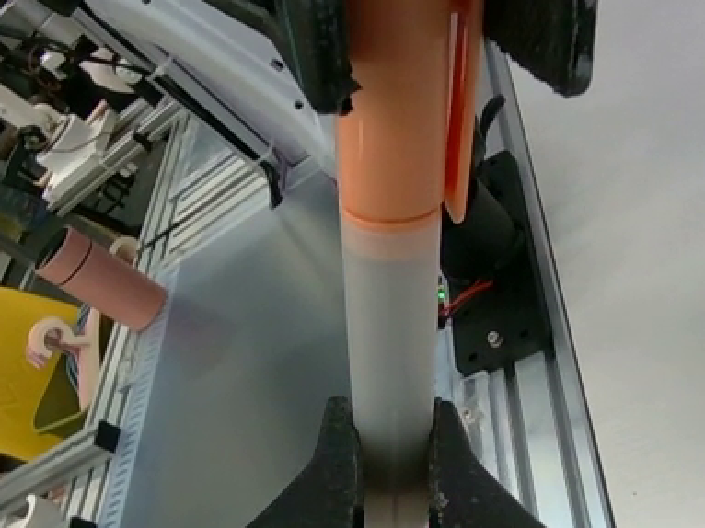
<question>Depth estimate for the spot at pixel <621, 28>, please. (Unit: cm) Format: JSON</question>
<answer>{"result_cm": 59.1}</answer>
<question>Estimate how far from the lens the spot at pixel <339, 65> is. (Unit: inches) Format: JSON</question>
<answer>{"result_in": 3.0}</answer>
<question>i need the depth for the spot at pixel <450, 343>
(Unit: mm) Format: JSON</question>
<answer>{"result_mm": 516}</answer>
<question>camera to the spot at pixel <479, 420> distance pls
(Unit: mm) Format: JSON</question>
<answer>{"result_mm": 456}</answer>
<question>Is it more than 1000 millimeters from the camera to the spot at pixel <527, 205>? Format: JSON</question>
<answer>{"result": false}</answer>
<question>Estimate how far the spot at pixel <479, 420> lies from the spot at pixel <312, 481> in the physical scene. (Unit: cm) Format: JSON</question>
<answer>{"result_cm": 37.3}</answer>
